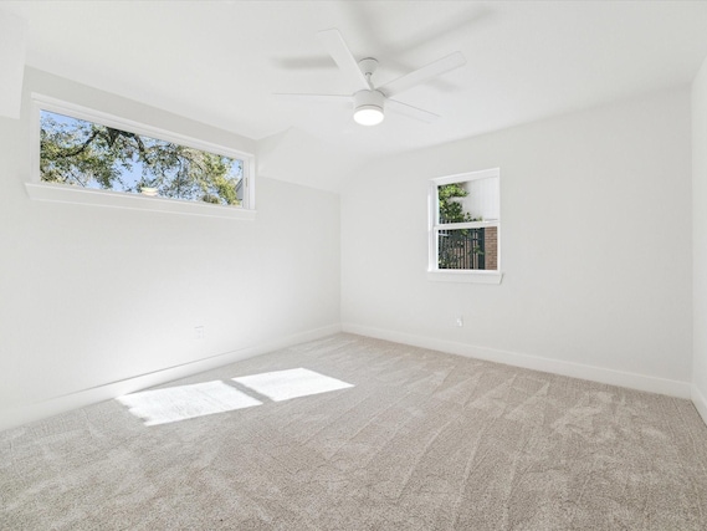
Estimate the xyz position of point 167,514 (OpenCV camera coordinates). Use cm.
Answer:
(-84, 112, 148)

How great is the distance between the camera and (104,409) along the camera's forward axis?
2.52 meters

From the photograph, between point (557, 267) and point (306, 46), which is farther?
point (557, 267)

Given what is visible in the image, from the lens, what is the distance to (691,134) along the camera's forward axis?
8.25 feet

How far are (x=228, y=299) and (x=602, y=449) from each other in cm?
338

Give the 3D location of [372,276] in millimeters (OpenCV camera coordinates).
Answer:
(272, 160, 4617)

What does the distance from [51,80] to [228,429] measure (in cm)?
289

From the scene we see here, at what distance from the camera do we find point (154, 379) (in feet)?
9.80

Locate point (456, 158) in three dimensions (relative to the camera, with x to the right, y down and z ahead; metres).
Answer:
(1.21, -1.25, 3.80)

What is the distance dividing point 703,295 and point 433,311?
7.66 ft

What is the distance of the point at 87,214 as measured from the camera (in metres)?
2.65

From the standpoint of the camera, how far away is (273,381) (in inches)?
120

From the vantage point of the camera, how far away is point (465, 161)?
12.2 feet

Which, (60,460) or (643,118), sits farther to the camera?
(643,118)

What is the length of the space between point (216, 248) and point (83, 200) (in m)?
1.16

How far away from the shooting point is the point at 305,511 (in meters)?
1.49

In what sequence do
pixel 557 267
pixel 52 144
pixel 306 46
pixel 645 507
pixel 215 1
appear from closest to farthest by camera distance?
pixel 645 507, pixel 215 1, pixel 306 46, pixel 52 144, pixel 557 267

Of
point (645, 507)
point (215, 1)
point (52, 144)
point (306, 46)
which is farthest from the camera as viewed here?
point (52, 144)

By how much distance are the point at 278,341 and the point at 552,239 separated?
3.24 metres

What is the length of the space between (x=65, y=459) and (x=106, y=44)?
258 centimetres

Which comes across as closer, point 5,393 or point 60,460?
point 60,460

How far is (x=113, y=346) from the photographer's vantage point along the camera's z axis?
9.07 feet

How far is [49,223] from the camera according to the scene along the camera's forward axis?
8.09 ft
